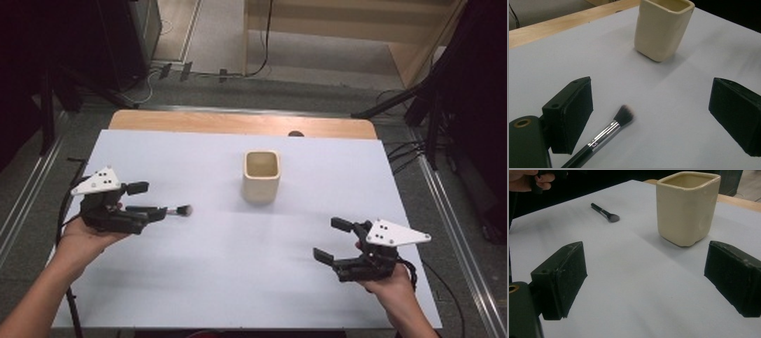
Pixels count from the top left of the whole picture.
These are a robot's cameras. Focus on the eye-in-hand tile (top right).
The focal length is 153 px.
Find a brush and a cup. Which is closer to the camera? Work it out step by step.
Brush: pixel (609, 131), depth ~ 20.3 cm
Cup: pixel (662, 29), depth ~ 26.3 cm
Compare the depths: 20.3 < 26.3
Closer: brush
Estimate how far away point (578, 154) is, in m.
0.171
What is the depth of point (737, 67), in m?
0.352
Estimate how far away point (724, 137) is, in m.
0.227
